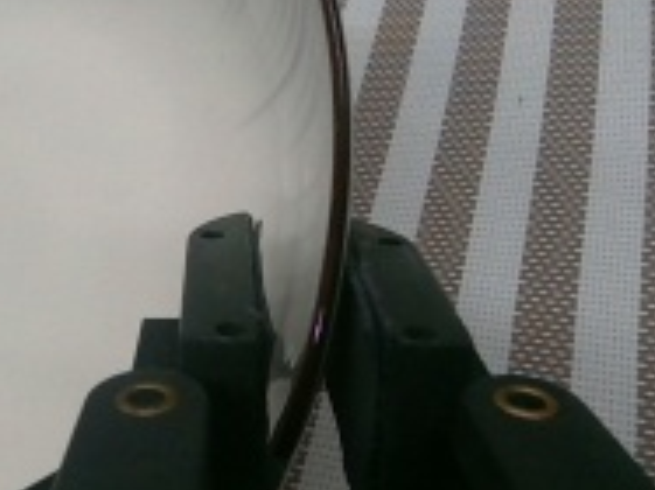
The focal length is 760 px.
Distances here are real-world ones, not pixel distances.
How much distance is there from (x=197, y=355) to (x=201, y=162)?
63mm

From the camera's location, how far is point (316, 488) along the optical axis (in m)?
0.14

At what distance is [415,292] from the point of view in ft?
0.28

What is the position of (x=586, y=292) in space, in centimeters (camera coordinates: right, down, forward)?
(5.0, 0.9, 15.6)

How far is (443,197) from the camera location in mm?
175

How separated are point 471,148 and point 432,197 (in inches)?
0.65

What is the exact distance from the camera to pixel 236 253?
92 mm

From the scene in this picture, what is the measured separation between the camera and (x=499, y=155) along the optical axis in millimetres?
179

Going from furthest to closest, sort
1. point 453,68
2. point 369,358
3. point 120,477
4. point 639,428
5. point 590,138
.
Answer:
1. point 453,68
2. point 590,138
3. point 639,428
4. point 369,358
5. point 120,477

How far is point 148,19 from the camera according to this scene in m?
0.14

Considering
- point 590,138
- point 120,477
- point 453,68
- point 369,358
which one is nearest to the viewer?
point 120,477

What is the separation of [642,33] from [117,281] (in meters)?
0.14

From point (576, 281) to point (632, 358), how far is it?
19 millimetres

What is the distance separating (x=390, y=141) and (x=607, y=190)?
49mm

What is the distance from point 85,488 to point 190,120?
87 mm

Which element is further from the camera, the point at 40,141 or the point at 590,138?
the point at 590,138

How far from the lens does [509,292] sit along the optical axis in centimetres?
15.8

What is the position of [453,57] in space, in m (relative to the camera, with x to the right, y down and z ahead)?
(0.031, -0.048, 0.201)

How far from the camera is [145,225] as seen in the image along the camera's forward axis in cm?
13.7

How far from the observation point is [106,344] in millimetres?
136

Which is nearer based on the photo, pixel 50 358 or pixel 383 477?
pixel 383 477

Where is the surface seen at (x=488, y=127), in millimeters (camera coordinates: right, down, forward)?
(37, -27, 185)

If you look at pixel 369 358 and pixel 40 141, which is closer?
pixel 369 358
